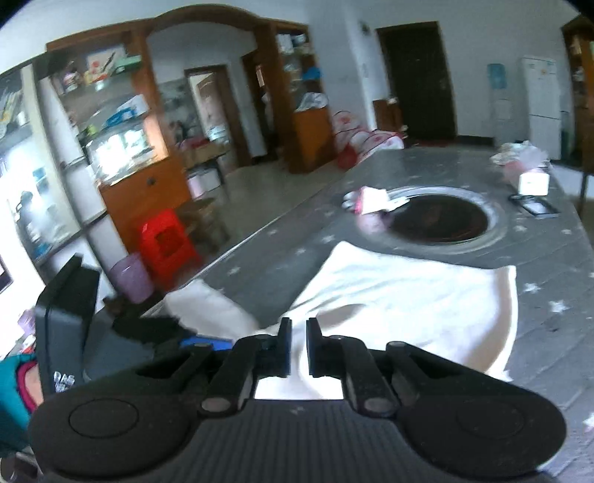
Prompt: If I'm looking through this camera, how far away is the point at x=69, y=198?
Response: Estimated at 1.2 m.

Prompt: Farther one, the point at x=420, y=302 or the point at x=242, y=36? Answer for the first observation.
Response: I'd go with the point at x=242, y=36.

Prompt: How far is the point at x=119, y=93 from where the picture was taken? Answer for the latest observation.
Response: I'd estimate 1.6 m.

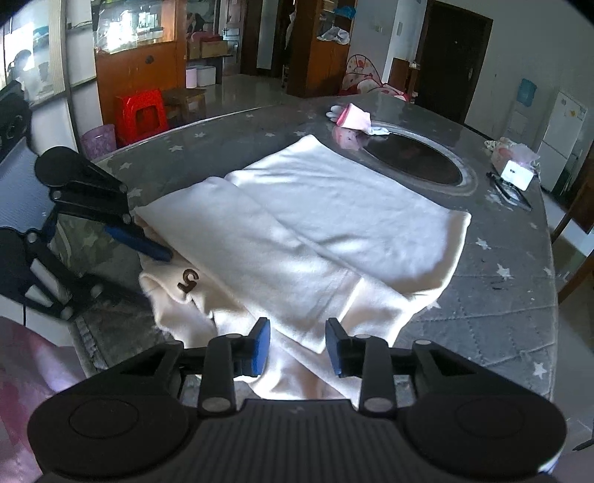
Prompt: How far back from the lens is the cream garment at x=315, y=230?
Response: The camera is 0.3 m from the cream garment at x=315, y=230.

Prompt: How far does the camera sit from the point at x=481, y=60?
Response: Approximately 2.6 m.

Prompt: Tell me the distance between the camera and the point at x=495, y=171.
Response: The depth is 0.5 m.

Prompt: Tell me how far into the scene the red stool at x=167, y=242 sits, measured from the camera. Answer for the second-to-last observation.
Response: Somewhere near 1.8 m.

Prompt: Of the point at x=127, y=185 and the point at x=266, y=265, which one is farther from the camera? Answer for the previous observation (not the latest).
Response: Farther: the point at x=127, y=185

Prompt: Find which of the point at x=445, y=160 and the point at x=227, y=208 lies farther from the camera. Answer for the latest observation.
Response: The farther one is the point at x=445, y=160.

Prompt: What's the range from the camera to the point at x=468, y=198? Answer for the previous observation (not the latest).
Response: It's 0.5 m away.

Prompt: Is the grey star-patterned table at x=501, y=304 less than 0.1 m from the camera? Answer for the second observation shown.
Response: No

